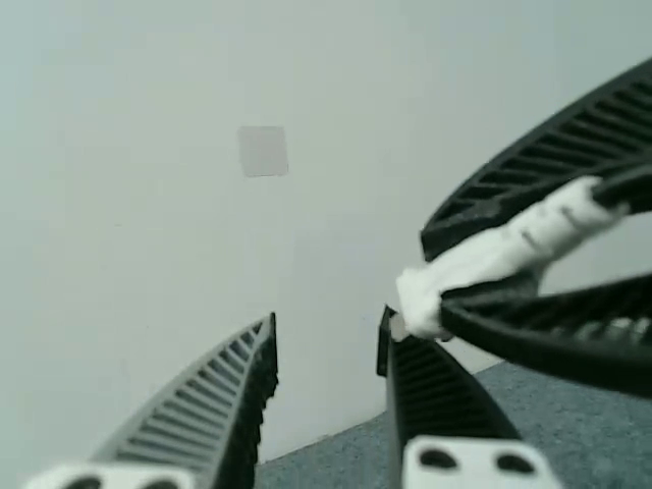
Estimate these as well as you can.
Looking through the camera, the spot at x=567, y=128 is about 9.9 cm away.
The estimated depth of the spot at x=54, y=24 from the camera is 44.7 cm.
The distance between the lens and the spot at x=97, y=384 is 45.3 cm.
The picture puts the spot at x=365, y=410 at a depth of 57.9 cm.
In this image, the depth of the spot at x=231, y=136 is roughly 51.8 cm.
